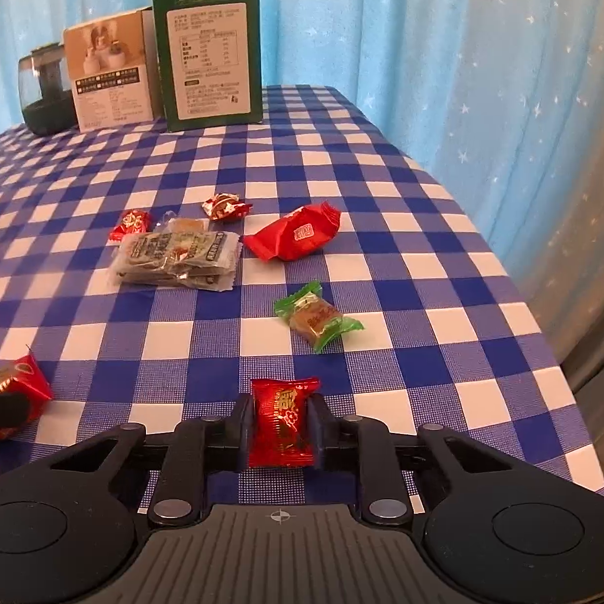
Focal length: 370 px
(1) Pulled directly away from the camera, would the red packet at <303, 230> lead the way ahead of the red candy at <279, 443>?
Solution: Yes
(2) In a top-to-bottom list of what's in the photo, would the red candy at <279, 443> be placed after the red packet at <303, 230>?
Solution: Yes
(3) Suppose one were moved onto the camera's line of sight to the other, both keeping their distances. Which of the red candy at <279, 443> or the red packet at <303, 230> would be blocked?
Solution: The red packet
